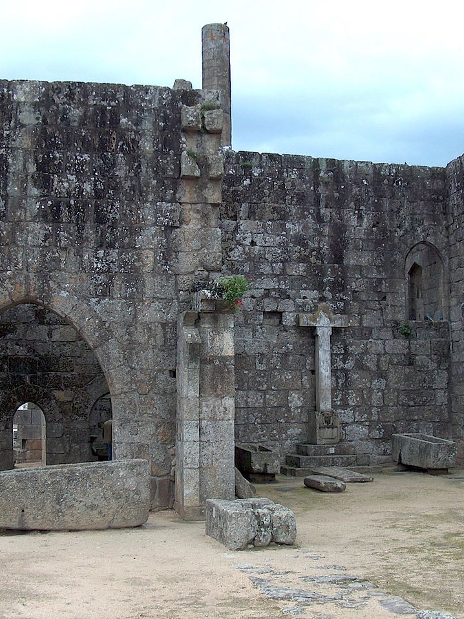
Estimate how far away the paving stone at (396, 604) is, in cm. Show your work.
Endpoints: (379, 600), (418, 610)
Actual span ≈ 25.9 cm
Span in the image = sqrt((418 - 379)^2 + (610 - 600)^2) = 40 px
Focal length ≈ 830 px
Distance from the camera = focal length * actual span / span in the image = 830 * 25.9 / 40 = 537.4 cm
